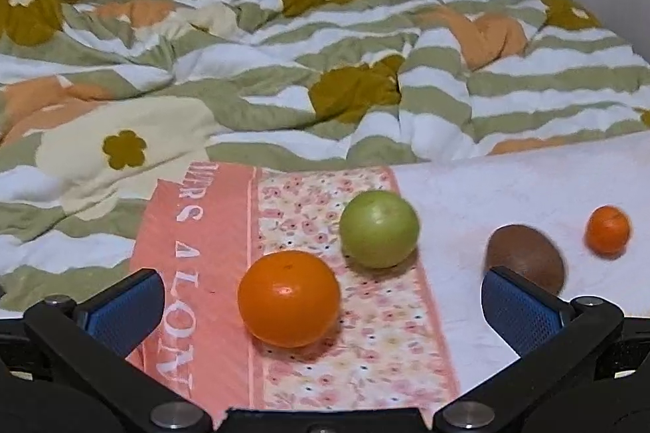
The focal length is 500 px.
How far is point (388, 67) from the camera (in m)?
0.903
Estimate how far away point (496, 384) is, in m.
0.070
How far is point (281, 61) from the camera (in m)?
0.897
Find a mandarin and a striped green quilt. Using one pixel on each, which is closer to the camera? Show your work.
Mandarin: pixel (288, 292), depth ≈ 26.3 cm
Striped green quilt: pixel (41, 115), depth ≈ 73.7 cm
Compare the depths: 26.3 < 73.7
Closer: mandarin
